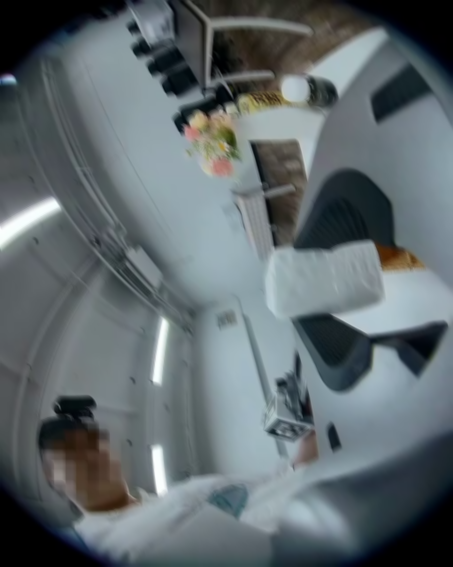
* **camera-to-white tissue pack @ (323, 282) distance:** 7 cm
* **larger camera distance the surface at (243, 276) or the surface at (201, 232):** the surface at (243, 276)
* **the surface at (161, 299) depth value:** 292 cm
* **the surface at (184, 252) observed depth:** 290 cm
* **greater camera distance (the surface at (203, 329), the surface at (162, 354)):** the surface at (203, 329)
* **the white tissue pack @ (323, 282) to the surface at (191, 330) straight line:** 400 cm
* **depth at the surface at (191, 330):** 367 cm
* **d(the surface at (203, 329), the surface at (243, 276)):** 186 cm
